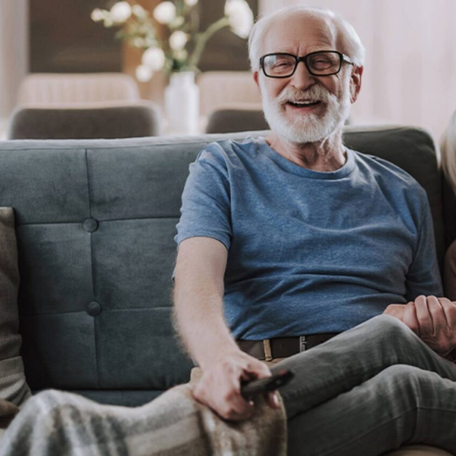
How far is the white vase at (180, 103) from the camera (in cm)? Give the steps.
Edge pixels: (180, 71), (183, 135)
Actual span ≈ 22.5 cm
Apparent span = √((183 − 180)² + (135 − 71)²) = 64 px
Focal length ≈ 980 px
Distance = focal length × actual span / apparent span = 980 × 22.5 / 64 = 344.5 cm
